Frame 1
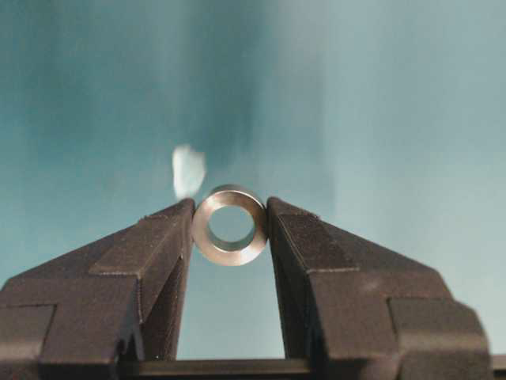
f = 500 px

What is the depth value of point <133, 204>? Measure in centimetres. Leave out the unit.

19.9

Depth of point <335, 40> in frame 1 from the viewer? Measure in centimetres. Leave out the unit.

19.7

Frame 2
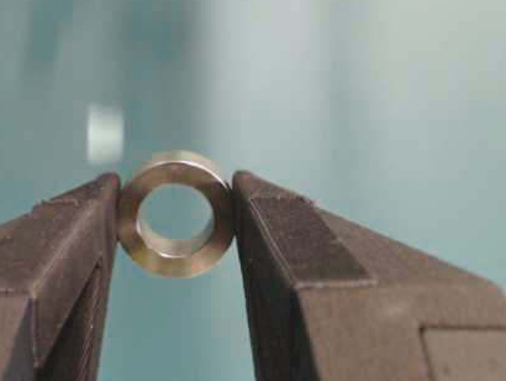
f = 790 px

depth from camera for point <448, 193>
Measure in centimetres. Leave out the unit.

28.2

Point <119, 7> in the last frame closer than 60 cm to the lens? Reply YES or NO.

YES

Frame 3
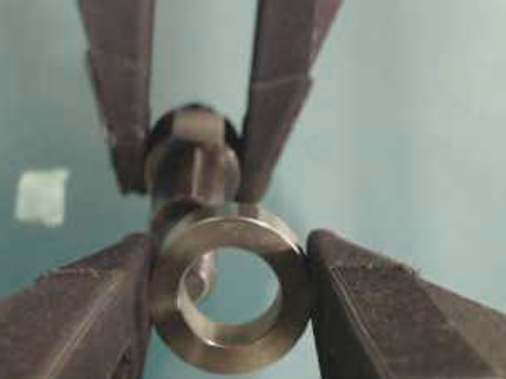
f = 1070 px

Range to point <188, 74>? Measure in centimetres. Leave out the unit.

28.8

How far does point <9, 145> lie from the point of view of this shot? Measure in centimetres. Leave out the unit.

27.0

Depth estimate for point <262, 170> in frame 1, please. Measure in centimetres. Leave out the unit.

20.0

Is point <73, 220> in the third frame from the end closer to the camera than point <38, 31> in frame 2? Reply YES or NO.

YES

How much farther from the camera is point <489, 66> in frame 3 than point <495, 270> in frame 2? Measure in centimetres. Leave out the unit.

4.5

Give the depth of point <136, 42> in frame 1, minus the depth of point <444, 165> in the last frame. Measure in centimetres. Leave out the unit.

-10.2

